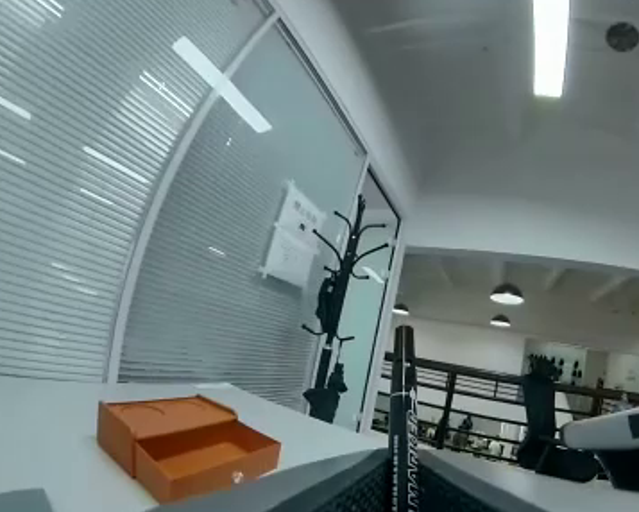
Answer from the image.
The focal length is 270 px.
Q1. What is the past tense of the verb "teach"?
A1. Taught

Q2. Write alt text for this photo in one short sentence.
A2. An orange box with an open drawer sits on a white table in a bright office.

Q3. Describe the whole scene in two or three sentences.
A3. A tilted view across a white table shows an orange box with its drawer pulled open, next to a striped glass partition. Behind the table are a black coat rack, a dark chair and a railing. Round lamps hang in the area beyond the railing, and a long bright light is on the ceiling.

Q4. Give the depth of the spot at pixel (469, 230) relative to the camera. Report lengths in meters. Roughly is fine.
A4. Roughly 2.5 meters.

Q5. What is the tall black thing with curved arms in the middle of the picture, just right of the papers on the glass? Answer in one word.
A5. Coatrack

